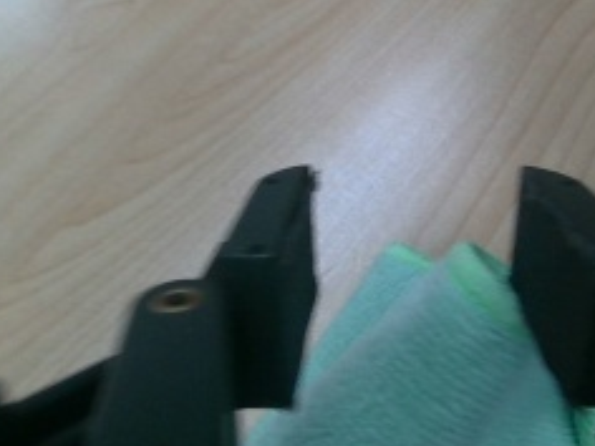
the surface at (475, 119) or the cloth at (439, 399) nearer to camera cloth at (439, 399)
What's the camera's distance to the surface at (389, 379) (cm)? 14.7
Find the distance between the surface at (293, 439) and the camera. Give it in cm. 15.3
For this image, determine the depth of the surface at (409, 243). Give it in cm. 18.6
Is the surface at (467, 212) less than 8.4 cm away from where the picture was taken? No
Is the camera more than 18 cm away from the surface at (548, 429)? No
